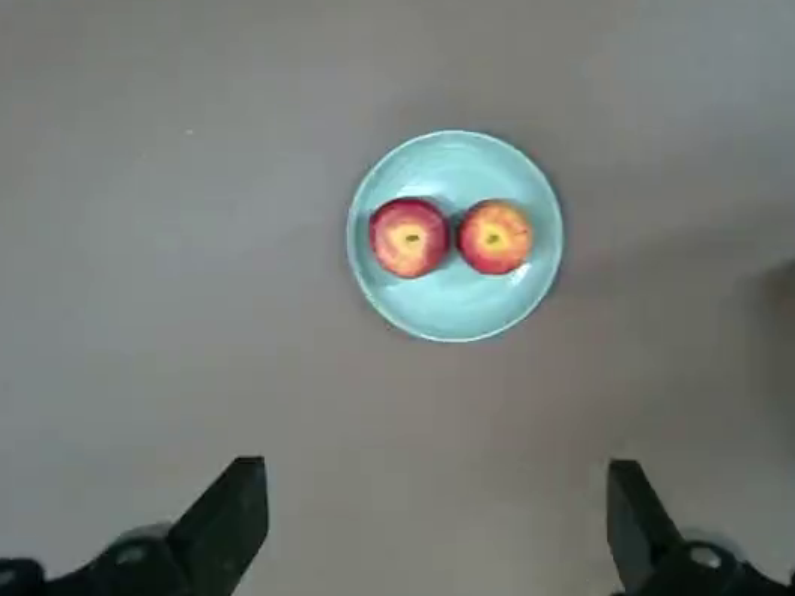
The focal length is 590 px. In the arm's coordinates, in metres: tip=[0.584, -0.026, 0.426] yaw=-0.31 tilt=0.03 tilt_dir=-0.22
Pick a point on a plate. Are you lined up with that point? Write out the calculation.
Plate: pixel (457, 308)
Spot straight below the gripper: (457, 279)
Error right in the picture: about -0.001 m
Error up in the picture: about -0.029 m
Picture right, in the arm's axes = (cos(yaw), sin(yaw)) = (cos(-0.31), sin(-0.31)) = (0.952, -0.305)
Picture up, in the arm's axes = (-sin(yaw), cos(yaw)) = (0.305, 0.952)
Move = error right * picture right + error up * picture up = -0.001 * (0.952, -0.305) + (-0.029) * (0.305, 0.952) = (-0.010, -0.027) m
Target = tip + move = (0.584, -0.026) + (-0.010, -0.027) = (0.574, -0.053) m
Distance to move = sqrt((-0.010)^2 + (-0.027)^2) = 0.029 m
Lined up (within 0.02 m)? 0.029 >= 0.02, so no
